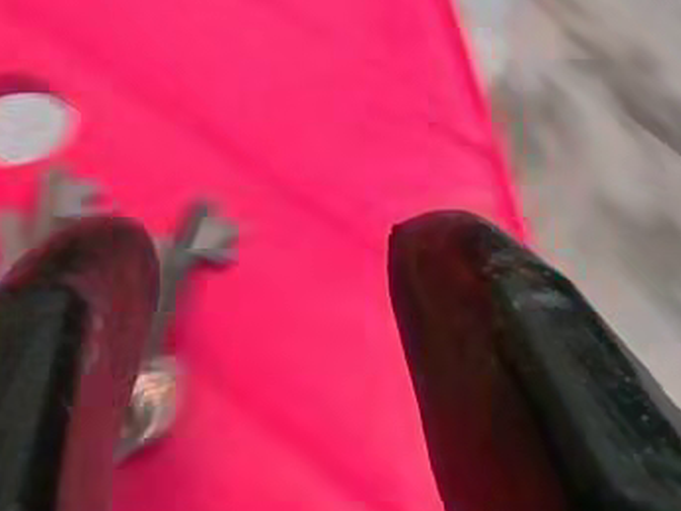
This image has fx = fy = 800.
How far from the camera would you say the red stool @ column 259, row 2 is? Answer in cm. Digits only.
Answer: 24.5
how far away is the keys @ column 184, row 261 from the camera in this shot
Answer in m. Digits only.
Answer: 0.186
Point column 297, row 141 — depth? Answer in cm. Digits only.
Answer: 21.7
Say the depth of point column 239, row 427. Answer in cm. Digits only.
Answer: 16.8
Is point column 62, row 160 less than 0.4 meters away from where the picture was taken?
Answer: yes
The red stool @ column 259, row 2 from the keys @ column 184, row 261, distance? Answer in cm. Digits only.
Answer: 10.1
